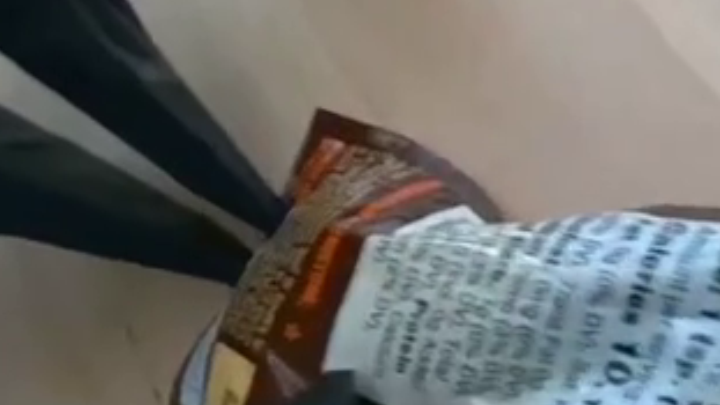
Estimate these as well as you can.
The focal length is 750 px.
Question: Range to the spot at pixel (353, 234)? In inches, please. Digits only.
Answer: 4.5

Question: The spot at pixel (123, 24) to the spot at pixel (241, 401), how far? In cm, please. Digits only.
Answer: 6.9

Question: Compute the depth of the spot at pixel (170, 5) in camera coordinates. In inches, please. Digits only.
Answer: 7.5

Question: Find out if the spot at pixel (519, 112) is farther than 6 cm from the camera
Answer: Yes

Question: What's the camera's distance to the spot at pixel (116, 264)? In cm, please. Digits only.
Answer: 18.0

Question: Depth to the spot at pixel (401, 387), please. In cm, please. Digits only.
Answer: 9.3

